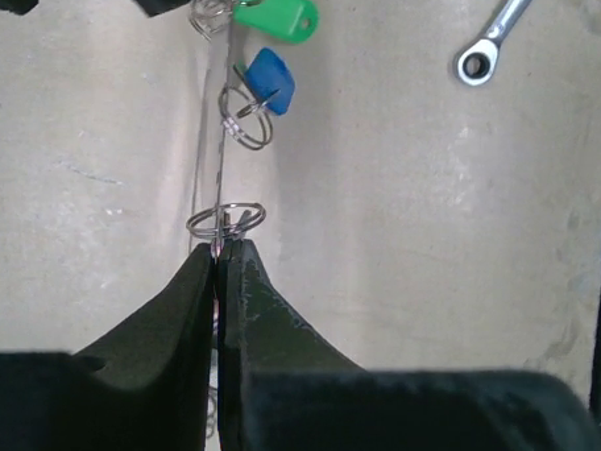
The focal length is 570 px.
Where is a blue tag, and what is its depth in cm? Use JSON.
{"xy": [270, 82], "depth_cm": 26.8}
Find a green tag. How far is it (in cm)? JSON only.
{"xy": [285, 16], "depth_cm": 26.4}
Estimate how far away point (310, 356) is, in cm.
7.9
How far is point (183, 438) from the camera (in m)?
0.069
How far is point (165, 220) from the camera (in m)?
0.299
